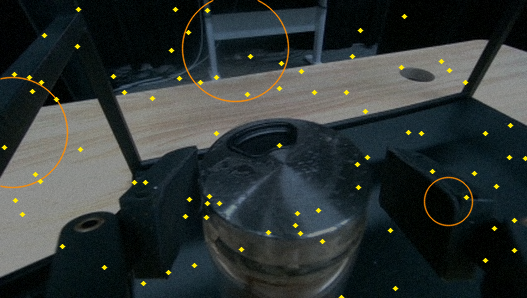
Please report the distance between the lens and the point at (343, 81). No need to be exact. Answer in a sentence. The camera is 0.3 metres from the point at (343, 81).
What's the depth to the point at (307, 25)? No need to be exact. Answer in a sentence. It's about 1.8 metres away.
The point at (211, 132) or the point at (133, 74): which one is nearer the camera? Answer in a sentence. The point at (211, 132) sits closer.
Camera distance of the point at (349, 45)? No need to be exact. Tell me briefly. Roughly 2.2 metres.
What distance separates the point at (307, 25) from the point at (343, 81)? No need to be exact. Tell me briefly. About 1.6 metres, straight-line.
